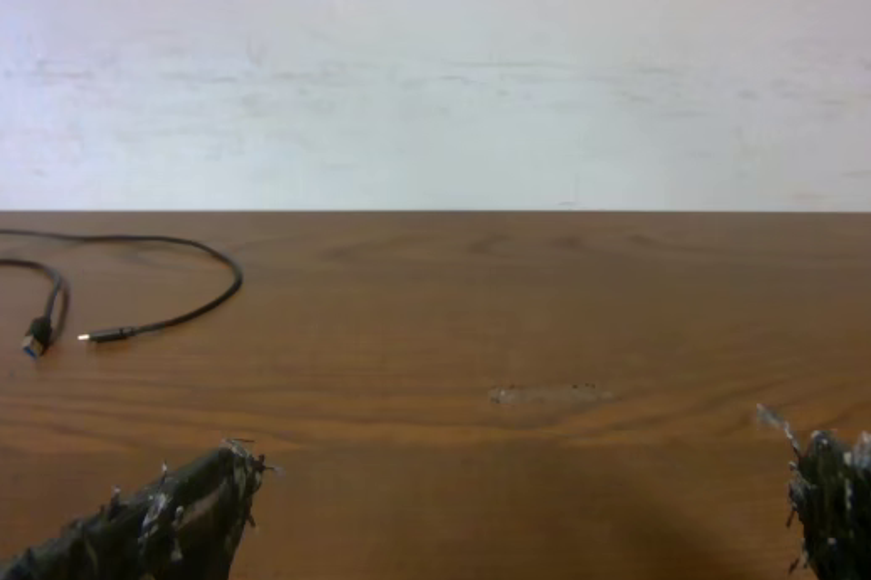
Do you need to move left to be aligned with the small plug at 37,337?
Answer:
Yes
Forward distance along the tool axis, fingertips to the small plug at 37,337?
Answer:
0.262 m
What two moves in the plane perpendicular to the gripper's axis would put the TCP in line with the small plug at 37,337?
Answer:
Left by 0.335 m, down by 0.111 m
